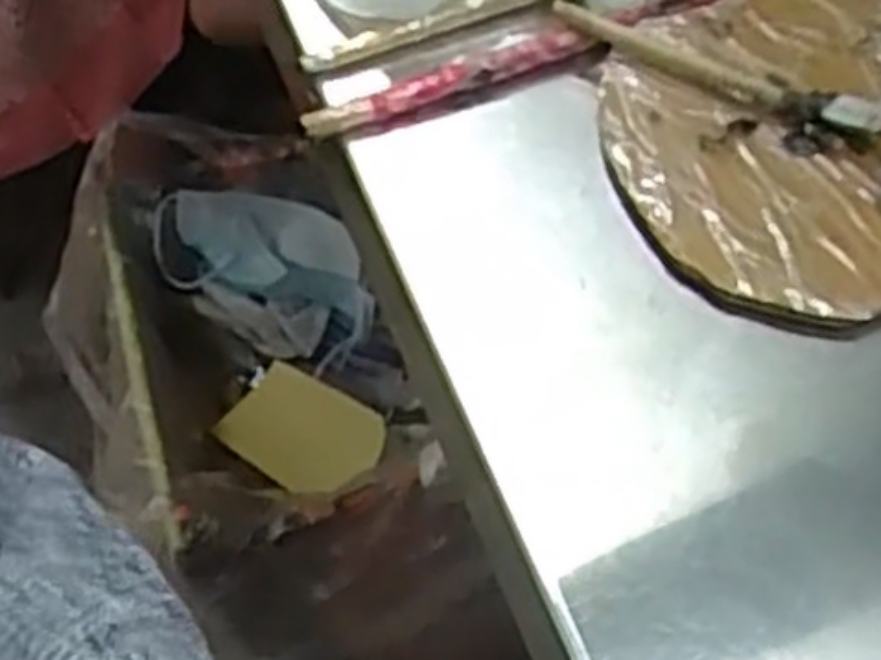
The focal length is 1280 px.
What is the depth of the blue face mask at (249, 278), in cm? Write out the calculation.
Edges: (158, 271), (363, 271)
True size ~ 14.8 cm
Size in pixels = 363 - 158 = 205 px
Depth = focal length * true size / size in pixels = 1280 * 14.8 / 205 = 92.4 cm
